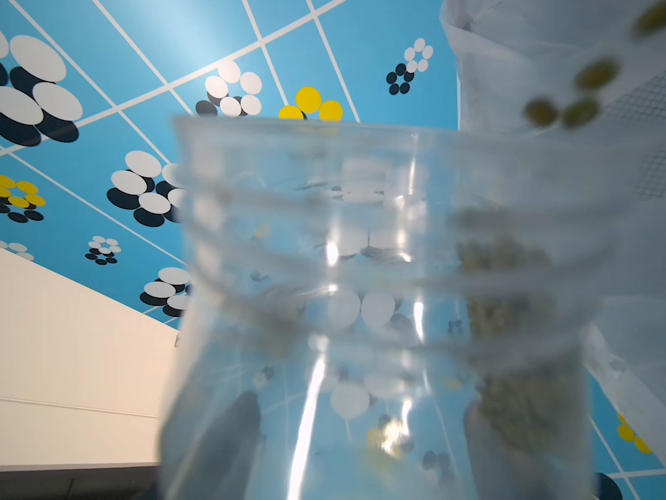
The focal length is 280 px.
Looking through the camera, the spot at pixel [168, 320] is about 0.740 m away.
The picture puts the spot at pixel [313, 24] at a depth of 0.317 m.
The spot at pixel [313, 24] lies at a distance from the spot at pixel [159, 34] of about 0.165 m.
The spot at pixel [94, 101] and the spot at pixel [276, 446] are 0.408 m apart.
